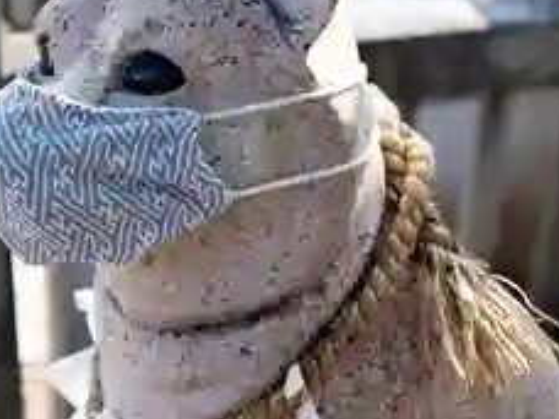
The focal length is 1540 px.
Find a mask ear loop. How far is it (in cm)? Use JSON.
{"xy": [288, 101], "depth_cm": 79.8}
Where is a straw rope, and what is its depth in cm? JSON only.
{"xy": [393, 265], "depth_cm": 87.2}
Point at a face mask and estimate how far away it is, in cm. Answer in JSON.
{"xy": [106, 172], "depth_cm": 77.7}
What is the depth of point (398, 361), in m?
0.90
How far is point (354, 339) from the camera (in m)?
0.88
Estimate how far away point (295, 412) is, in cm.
87.7
